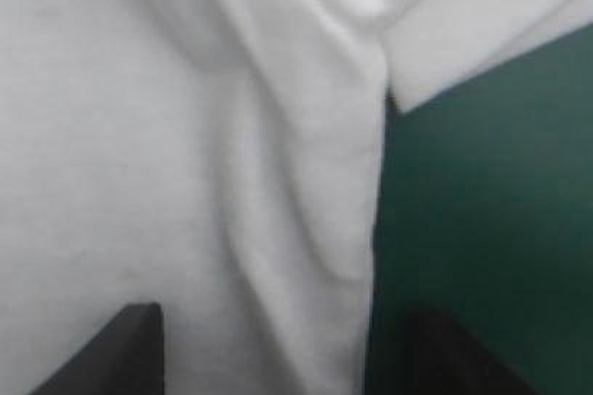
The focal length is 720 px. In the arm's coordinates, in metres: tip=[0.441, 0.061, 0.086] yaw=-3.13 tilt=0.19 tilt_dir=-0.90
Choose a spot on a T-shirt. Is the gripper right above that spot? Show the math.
T-shirt: pixel (3, 99)
Going straight down, the gripper lands at: (286, 353)
Offset right in the image: about -0.048 m
Offset up in the image: about 0.043 m
Image right, in the arm's axes = (cos(yaw), sin(yaw)) = (cos(-3.13), sin(-3.13)) = (-1.000, -0.012)
Image up, in the arm's axes = (-sin(yaw), cos(yaw)) = (0.012, -1.000)
Move = offset right * image right + offset up * image up = -0.048 * (-1.000, -0.012) + 0.043 * (0.012, -1.000) = (0.049, -0.042) m
Target = tip + move = (0.441, 0.061) + (0.049, -0.042) = (0.490, 0.019) m
Length of the move = sqrt(0.049^2 + (-0.042)^2) = 0.065 m
Lined up (within 0.02 m)? 0.065 >= 0.02, so no
